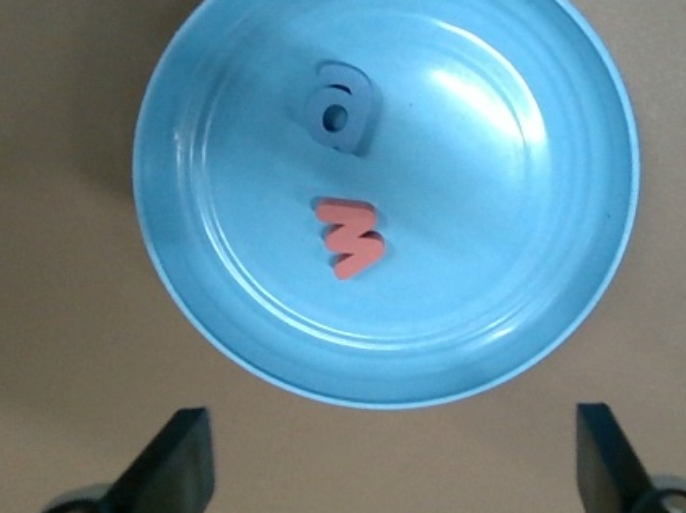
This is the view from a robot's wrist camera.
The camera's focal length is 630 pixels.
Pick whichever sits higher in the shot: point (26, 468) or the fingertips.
the fingertips
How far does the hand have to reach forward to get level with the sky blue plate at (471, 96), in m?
~0.103 m
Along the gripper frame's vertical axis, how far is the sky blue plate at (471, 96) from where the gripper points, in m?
up 0.084 m
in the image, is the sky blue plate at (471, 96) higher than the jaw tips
yes
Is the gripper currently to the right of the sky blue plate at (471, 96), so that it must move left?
no
